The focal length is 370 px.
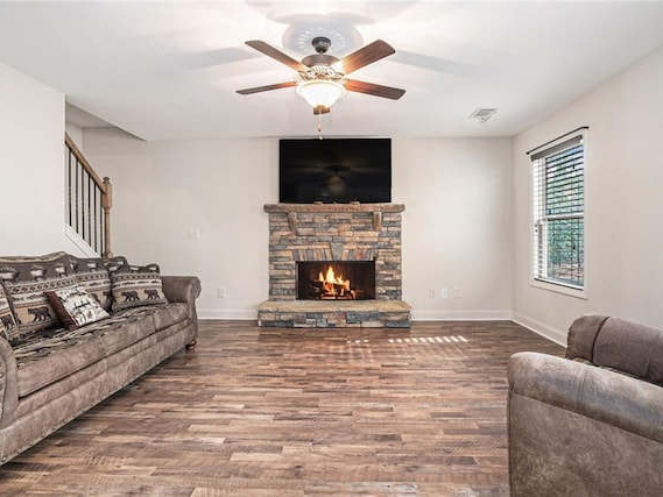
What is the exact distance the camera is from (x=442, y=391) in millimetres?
2739

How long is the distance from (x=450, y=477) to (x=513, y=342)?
2.70 meters

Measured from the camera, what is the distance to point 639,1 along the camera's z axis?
2.14 m

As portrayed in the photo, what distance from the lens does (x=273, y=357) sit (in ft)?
11.7

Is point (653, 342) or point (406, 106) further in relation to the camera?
point (406, 106)

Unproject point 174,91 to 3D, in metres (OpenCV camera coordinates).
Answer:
(-1.46, -1.46, 3.48)

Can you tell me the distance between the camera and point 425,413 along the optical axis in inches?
94.2

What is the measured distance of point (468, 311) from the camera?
5173 mm

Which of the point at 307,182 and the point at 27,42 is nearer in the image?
the point at 27,42

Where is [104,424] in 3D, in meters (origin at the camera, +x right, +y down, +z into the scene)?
(-1.39, 1.07, 2.29)

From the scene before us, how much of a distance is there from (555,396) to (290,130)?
431 cm

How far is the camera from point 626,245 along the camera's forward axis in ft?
10.0

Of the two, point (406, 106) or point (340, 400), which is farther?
point (406, 106)

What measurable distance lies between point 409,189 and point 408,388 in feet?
10.1

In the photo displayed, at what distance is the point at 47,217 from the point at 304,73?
2.75 m

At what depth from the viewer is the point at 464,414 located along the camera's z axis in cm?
238

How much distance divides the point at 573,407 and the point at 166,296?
3.47 m

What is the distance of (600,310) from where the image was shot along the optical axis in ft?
11.2

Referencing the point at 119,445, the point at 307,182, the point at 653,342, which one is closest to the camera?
the point at 653,342

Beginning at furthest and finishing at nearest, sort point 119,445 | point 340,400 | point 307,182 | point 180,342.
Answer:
point 307,182 > point 180,342 > point 340,400 > point 119,445

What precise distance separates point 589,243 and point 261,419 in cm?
333

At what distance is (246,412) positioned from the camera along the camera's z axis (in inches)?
95.6

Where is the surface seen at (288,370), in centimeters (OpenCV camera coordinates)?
(-37, 105, 321)
